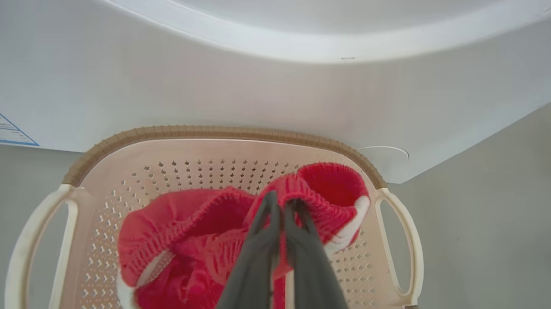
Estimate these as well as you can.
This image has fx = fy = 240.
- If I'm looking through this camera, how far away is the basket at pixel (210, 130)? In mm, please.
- 245 mm
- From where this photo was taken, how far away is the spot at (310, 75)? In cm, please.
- 19.3 cm
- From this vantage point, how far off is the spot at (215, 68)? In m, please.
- 0.185 m
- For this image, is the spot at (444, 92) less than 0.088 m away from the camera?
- no
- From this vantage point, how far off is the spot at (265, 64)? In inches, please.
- 7.2 in
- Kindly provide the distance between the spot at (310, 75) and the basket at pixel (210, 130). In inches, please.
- 4.5 in
